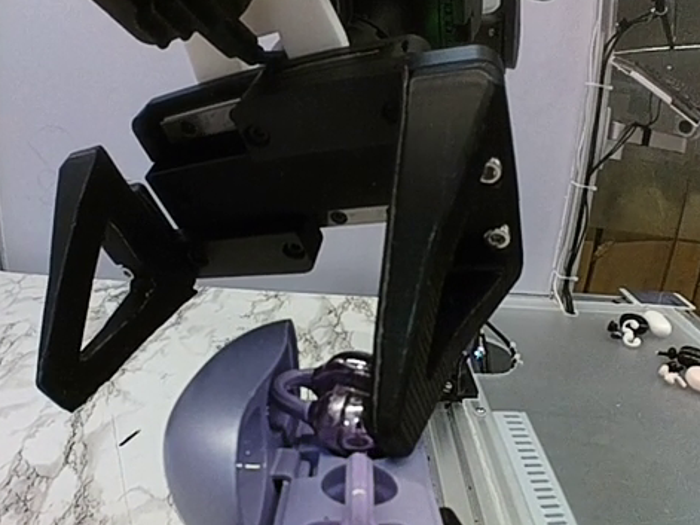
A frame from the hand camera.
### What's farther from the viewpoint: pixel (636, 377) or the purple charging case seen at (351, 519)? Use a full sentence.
Comparing the purple charging case seen at (351, 519) and pixel (636, 377), the more distant object is pixel (636, 377).

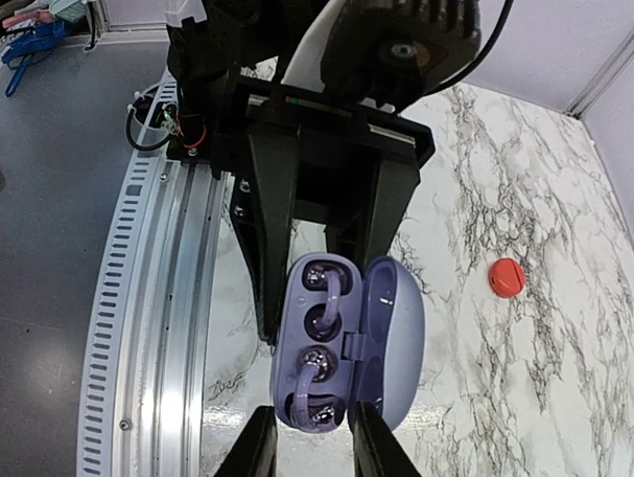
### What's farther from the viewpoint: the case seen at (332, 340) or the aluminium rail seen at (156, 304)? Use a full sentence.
Comparing the aluminium rail seen at (156, 304) and the case seen at (332, 340), the more distant object is the aluminium rail.

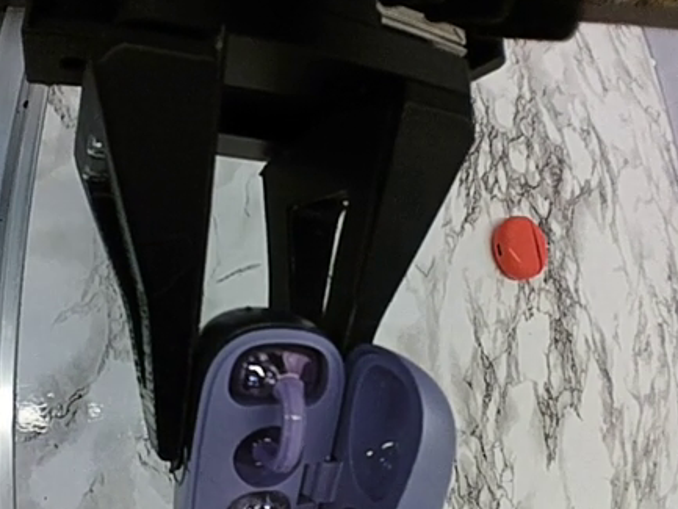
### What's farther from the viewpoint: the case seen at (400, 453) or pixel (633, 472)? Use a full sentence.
Comparing pixel (633, 472) and the case seen at (400, 453), the more distant object is pixel (633, 472).

